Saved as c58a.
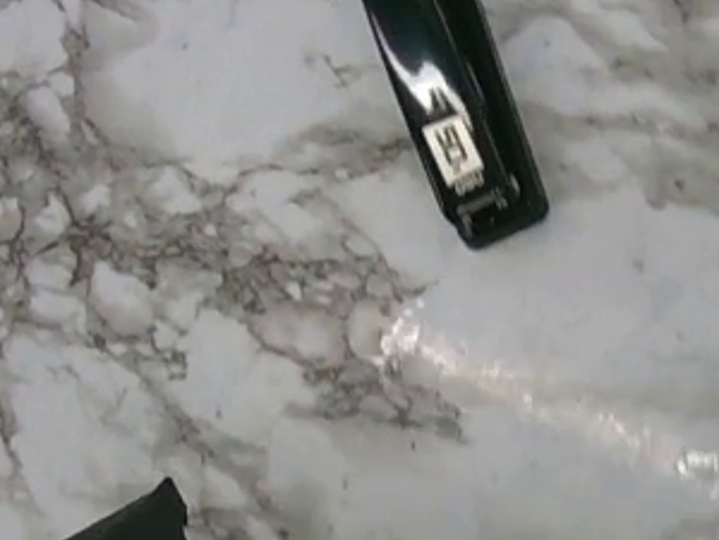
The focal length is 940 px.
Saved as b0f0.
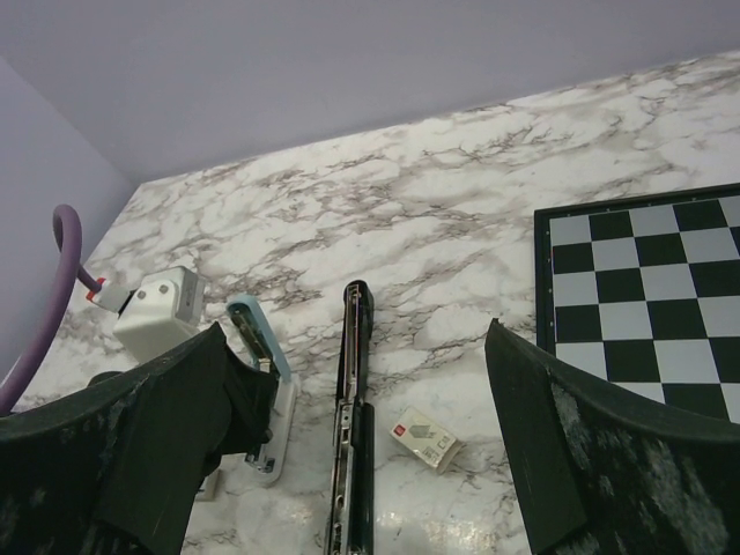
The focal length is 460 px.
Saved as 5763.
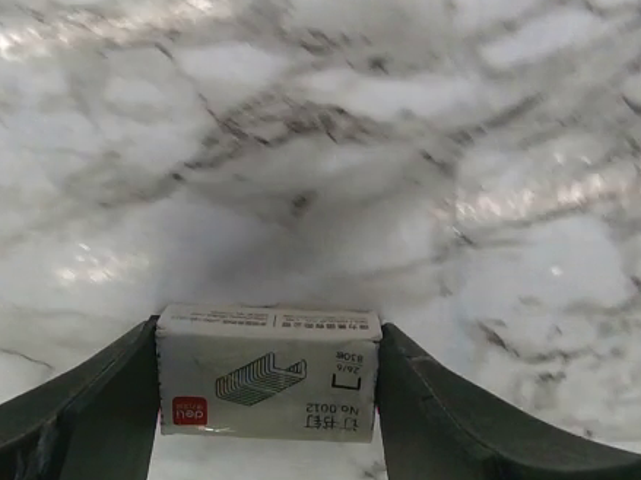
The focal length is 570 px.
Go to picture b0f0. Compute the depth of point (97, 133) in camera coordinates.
88.4 centimetres

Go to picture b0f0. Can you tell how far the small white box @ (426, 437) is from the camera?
37.8 centimetres

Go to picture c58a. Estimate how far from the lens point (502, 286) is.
32.3 centimetres

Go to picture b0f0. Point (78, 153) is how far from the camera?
88.2 centimetres

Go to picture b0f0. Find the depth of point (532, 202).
51.3 centimetres

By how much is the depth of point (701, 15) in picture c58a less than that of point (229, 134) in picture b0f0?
50.5 centimetres

